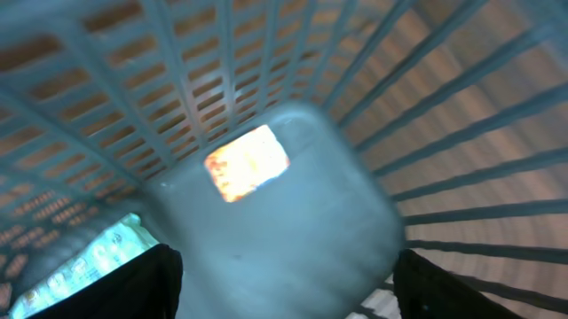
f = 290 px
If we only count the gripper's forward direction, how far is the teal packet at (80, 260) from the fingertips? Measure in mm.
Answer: About 120 millimetres, forward only.
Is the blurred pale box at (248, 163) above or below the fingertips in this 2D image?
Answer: In the 2D image, the blurred pale box at (248, 163) is above the fingertips.
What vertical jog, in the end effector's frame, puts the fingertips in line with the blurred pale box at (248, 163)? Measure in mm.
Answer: You'd move 65 millimetres down.
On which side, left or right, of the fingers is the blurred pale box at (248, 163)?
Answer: Should be left.
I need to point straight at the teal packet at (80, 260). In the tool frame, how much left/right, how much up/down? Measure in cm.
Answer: Shift 18 centimetres left and 12 centimetres down.
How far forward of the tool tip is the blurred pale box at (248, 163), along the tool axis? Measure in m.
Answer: 0.20 metres.
